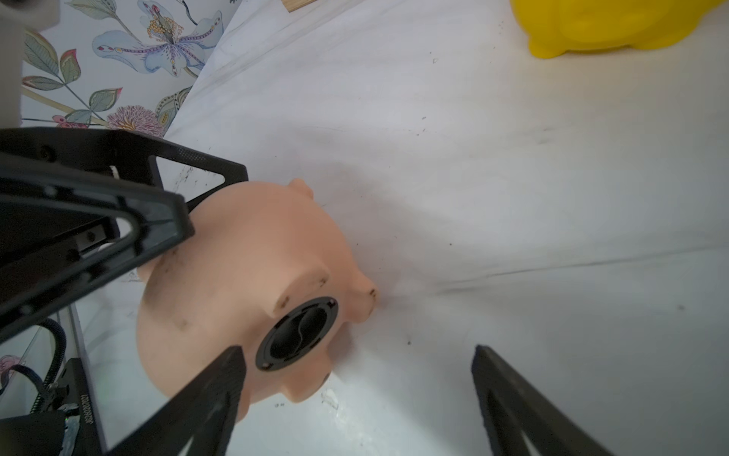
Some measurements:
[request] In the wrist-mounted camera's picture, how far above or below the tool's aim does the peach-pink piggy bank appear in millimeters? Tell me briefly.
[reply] 25 millimeters up in the wrist view.
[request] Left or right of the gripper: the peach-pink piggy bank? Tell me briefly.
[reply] Should be left.
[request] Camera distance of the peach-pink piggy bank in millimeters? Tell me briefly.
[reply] Depth: 95 millimeters.
